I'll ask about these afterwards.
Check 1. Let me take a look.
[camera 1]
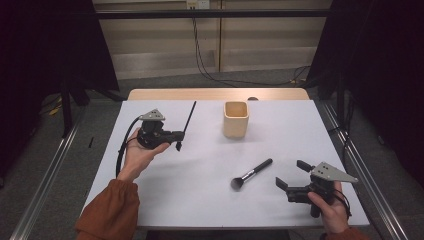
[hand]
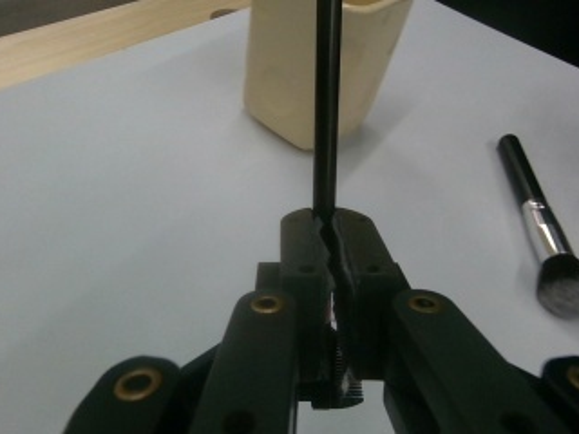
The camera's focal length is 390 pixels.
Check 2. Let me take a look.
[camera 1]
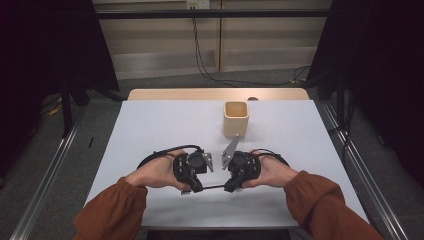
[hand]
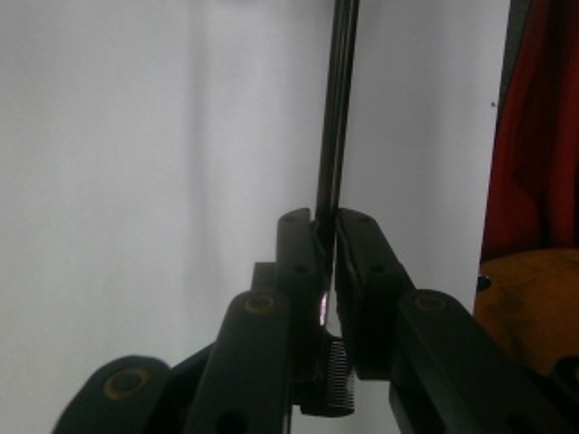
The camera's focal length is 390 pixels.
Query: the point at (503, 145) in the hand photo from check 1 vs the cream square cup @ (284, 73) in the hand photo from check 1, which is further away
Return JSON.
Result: {"result": "point at (503, 145) in the hand photo from check 1"}
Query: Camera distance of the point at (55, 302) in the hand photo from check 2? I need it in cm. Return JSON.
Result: {"result_cm": 15.2}
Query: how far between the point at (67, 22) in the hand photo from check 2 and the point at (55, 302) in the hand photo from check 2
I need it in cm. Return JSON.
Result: {"result_cm": 10.9}
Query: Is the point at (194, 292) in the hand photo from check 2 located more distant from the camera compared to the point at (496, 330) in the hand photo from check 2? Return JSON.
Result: {"result": false}
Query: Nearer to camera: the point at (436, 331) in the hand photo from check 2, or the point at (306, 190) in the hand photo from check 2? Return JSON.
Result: {"result": "point at (436, 331) in the hand photo from check 2"}
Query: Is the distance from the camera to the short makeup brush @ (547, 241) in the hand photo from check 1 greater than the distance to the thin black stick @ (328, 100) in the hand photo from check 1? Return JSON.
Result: {"result": true}
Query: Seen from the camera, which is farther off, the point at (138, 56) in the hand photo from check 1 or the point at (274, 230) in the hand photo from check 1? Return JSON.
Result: {"result": "point at (138, 56) in the hand photo from check 1"}
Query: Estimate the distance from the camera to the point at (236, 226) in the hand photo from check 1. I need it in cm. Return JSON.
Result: {"result_cm": 23.9}
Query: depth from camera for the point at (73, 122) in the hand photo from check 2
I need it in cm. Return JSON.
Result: {"result_cm": 15.0}
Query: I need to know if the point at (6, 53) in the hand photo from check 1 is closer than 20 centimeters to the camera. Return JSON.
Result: {"result": false}
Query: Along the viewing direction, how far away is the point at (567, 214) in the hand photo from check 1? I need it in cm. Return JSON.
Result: {"result_cm": 30.4}
